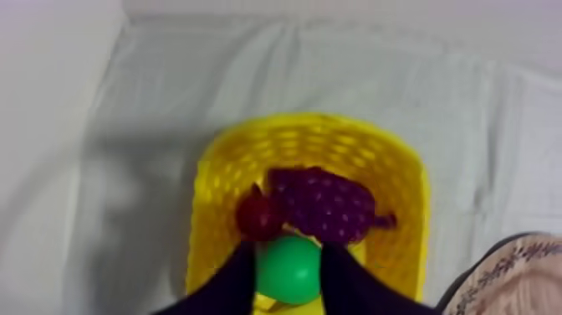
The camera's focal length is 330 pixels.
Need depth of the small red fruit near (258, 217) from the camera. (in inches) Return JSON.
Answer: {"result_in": 12.9}
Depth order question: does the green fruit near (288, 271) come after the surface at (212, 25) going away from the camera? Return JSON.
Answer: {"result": false}
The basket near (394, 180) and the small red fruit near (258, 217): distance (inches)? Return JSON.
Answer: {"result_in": 5.6}
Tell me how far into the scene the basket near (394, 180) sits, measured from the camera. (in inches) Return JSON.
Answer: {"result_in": 11.8}
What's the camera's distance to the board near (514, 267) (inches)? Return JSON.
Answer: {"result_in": 13.6}
